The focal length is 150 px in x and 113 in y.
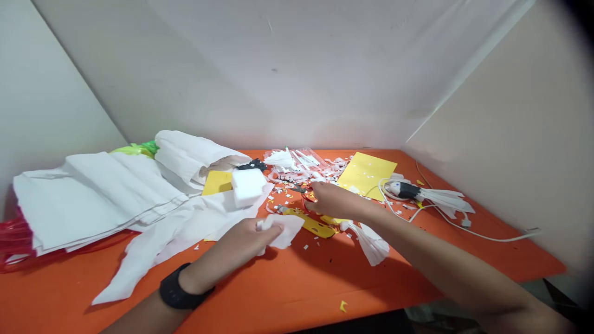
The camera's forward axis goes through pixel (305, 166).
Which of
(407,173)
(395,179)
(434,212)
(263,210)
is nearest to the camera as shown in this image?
(263,210)

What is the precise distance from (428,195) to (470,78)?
78.3 cm

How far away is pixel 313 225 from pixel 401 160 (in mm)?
541

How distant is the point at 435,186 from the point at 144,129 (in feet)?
3.25

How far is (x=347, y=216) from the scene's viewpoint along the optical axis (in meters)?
0.23

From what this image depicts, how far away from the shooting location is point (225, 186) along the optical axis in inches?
15.50

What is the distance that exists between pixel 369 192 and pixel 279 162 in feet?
1.03

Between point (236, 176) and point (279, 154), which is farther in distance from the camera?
point (279, 154)

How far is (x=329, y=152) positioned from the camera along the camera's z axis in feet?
2.46

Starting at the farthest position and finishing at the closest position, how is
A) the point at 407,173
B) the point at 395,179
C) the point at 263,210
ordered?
the point at 407,173 > the point at 395,179 > the point at 263,210

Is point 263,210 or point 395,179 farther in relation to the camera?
point 395,179

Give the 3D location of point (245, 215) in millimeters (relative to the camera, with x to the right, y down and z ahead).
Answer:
(-140, 154, 343)

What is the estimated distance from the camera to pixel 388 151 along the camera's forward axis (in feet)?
2.25

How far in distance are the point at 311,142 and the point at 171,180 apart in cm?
49.2

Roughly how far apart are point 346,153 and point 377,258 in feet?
1.79

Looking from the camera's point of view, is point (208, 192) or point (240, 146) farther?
point (240, 146)

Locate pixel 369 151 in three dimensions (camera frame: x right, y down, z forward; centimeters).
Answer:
(30.5, -9.4, 68.9)

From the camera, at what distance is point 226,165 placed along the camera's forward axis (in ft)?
1.46

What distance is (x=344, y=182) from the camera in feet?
1.57

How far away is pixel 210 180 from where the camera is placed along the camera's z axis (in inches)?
15.02

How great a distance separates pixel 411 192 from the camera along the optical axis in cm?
40.7

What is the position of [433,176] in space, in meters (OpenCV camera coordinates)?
(0.485, 0.052, 0.547)

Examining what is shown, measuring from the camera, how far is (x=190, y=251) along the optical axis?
278 millimetres
